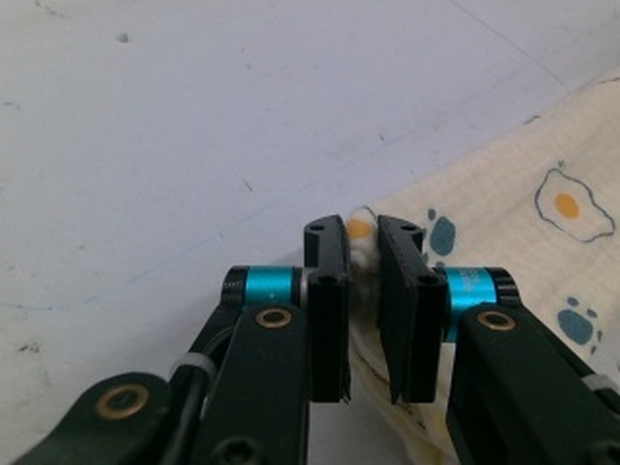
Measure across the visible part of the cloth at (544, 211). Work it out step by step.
True size ≈ 8.0 cm
Opposite edges: (502, 137), (610, 325)
Size in pixels = √((610 − 502)² + (325 − 137)²) = 217 px
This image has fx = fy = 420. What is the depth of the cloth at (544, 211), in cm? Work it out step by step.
Distance from the camera = focal length × true size / size in pixels = 420 × 8.0 / 217 = 15.5 cm
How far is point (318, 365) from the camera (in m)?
0.078
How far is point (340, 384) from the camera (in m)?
0.078
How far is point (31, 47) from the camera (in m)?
0.181
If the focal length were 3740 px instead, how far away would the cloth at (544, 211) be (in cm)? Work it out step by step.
Distance from the camera = focal length × true size / size in pixels = 3740 × 8.0 / 217 = 137.9 cm
